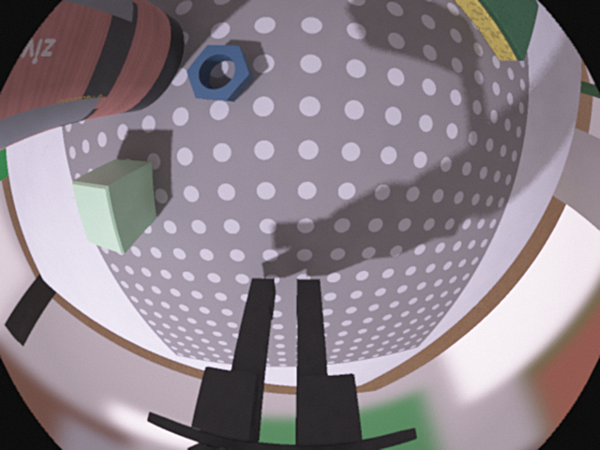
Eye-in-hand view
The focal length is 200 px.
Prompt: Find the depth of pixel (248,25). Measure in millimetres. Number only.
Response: 62

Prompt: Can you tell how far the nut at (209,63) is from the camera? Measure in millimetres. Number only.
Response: 65

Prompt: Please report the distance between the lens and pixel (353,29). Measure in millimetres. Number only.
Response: 65

